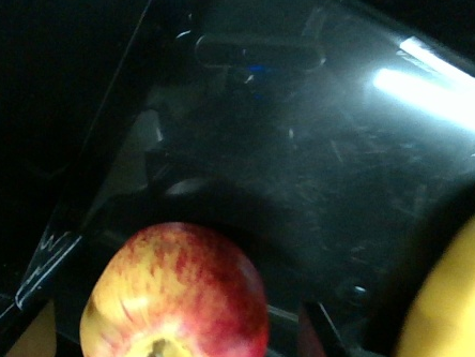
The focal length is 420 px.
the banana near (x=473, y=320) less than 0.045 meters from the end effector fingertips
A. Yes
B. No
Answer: B. No
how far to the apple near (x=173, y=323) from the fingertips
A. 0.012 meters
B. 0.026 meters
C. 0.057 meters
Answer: B. 0.026 meters
